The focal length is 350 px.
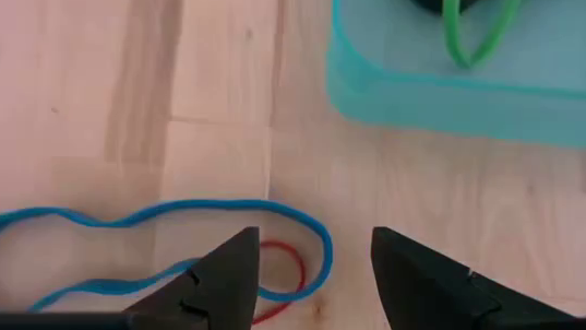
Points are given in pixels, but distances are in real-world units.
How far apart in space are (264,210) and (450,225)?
81 millimetres

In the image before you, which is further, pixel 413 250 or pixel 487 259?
pixel 487 259

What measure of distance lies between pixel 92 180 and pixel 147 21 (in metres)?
0.077

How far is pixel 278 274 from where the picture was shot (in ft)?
0.485

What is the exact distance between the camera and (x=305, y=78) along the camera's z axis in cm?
16.1

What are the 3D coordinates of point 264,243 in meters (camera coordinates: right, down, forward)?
(-0.012, 0.033, 0.149)

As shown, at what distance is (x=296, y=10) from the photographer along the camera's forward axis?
166 millimetres

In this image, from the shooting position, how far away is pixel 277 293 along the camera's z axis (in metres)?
0.147

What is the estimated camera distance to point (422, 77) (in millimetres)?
163

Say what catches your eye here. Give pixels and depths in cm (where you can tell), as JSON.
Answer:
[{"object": "bin", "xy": [453, 80], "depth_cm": 16.4}, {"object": "blue band", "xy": [136, 254]}]

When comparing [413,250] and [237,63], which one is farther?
[237,63]

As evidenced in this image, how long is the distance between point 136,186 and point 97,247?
31 mm

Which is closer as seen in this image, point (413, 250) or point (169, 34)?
point (413, 250)

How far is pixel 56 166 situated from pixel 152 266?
61 mm

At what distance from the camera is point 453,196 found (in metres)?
0.156

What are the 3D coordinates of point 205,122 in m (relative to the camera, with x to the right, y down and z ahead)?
(-0.039, -0.019, 0.157)

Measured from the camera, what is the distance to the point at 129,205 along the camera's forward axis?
15.0 cm

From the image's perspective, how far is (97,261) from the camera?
146 millimetres
